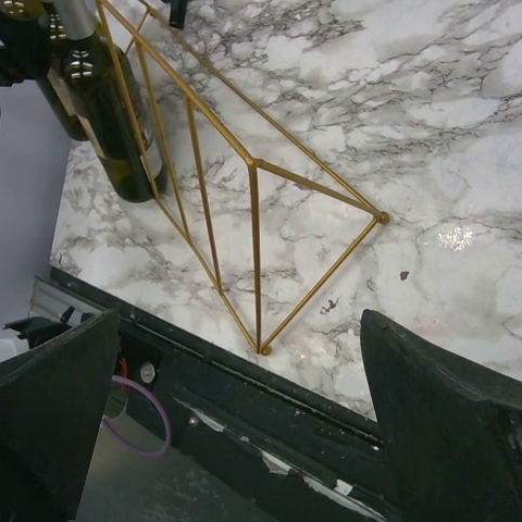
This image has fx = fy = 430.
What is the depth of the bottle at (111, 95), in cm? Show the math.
Actual span ~ 7.0 cm
Edge pixels: (76, 109), (136, 86)
Span in pixels = sqrt((136 - 76)**2 + (109 - 86)**2) = 64 px
Depth = focal length * actual span / span in pixels = 430 * 7.0 / 64 = 47.0 cm
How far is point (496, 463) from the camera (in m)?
0.064
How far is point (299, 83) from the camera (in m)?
0.477
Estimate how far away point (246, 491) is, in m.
0.481
